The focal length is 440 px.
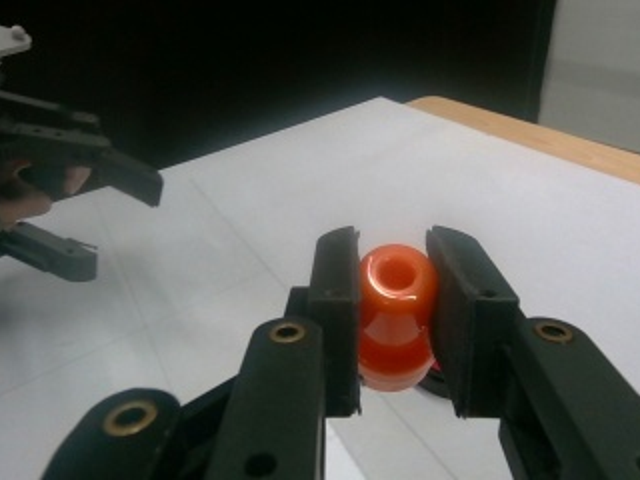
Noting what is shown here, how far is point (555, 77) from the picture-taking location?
155.1 centimetres

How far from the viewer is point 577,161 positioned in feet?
1.418

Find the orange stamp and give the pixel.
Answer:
(395, 319)

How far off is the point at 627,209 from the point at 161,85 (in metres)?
0.490

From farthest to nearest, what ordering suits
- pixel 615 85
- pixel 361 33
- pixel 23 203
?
1. pixel 615 85
2. pixel 361 33
3. pixel 23 203

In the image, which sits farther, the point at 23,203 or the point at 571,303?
the point at 23,203

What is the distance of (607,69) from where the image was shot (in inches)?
55.66

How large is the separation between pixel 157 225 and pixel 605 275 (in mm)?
365

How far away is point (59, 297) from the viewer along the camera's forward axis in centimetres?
34.1

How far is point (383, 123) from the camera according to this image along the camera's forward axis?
1.756 feet

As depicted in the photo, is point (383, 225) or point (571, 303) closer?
point (571, 303)

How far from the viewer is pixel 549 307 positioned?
25.8 cm

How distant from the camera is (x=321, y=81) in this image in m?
0.669

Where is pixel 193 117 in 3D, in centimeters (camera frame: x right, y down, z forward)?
(-15.4, -15.1, 54.6)

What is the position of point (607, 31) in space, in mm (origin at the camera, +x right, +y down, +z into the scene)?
(956, -698, 1364)

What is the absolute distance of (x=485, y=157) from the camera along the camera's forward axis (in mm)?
430

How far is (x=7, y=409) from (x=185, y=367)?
0.329ft

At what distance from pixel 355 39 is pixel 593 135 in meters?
1.277
